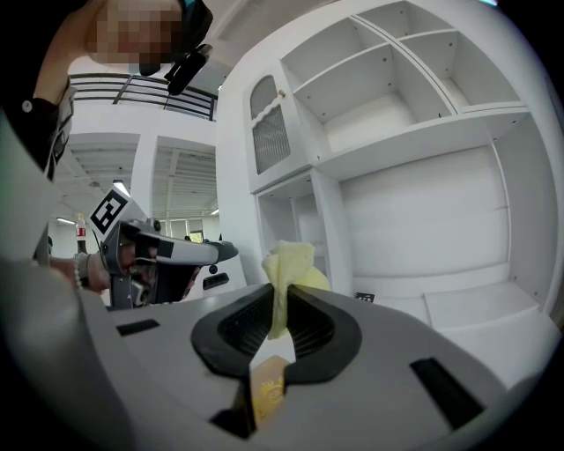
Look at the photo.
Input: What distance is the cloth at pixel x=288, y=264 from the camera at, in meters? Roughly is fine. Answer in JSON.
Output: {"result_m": 0.11}
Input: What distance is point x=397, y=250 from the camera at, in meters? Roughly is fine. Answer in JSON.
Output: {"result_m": 0.42}
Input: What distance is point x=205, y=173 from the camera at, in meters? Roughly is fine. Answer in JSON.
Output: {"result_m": 2.66}
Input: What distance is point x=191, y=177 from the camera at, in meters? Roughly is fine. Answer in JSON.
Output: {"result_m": 2.62}
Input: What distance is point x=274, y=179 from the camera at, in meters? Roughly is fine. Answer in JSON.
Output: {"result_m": 0.45}
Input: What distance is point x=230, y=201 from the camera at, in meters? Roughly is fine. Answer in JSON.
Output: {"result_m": 1.32}
